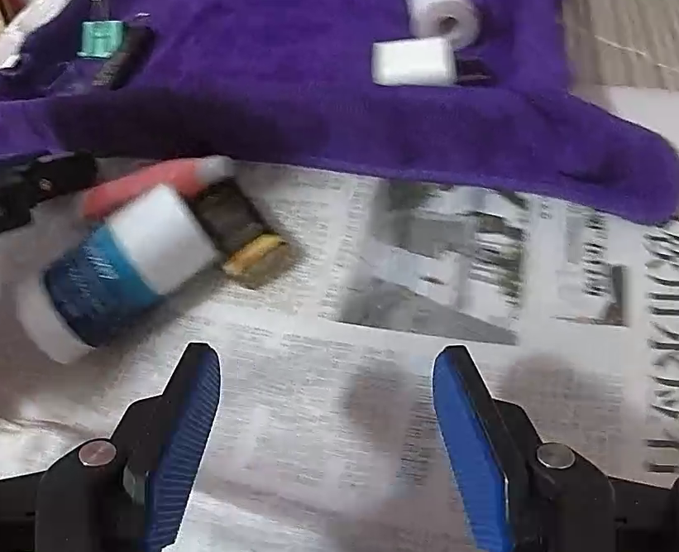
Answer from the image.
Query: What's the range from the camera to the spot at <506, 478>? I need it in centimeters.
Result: It's 7.5 centimeters away.
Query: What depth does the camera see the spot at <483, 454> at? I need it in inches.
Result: The spot at <483, 454> sits about 3.3 inches away.
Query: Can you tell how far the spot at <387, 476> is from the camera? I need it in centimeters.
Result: Approximately 13.8 centimeters.
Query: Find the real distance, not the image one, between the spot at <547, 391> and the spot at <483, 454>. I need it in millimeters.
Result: About 68 millimeters, straight-line.
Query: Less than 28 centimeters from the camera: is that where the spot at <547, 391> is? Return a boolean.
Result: true
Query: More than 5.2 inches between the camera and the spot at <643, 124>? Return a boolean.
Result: true
